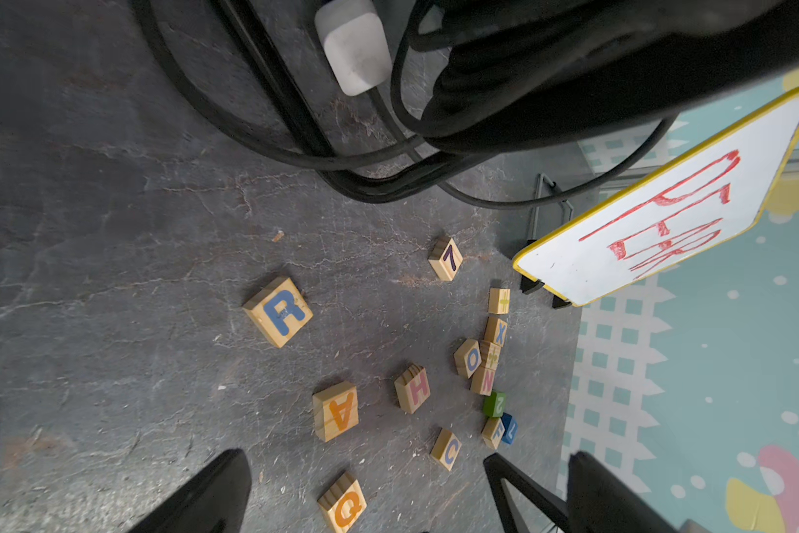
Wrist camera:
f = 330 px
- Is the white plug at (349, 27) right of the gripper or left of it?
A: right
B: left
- B
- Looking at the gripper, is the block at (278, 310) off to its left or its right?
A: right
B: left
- B
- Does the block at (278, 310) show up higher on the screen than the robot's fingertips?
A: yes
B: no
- A
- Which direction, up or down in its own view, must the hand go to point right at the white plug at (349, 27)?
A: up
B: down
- A
